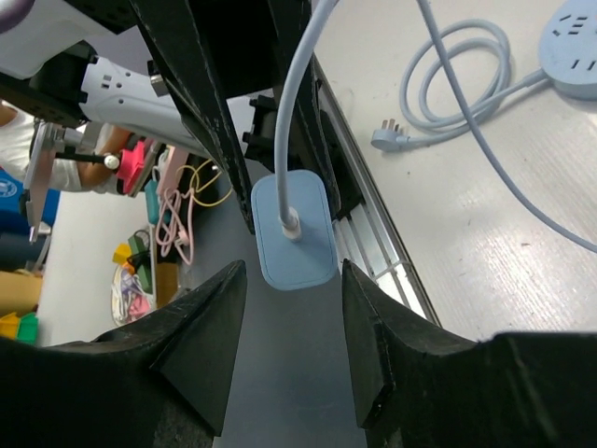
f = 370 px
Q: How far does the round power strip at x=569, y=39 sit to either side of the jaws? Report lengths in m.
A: 0.233 to the right
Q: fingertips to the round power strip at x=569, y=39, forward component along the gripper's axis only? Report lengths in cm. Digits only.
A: 24.5
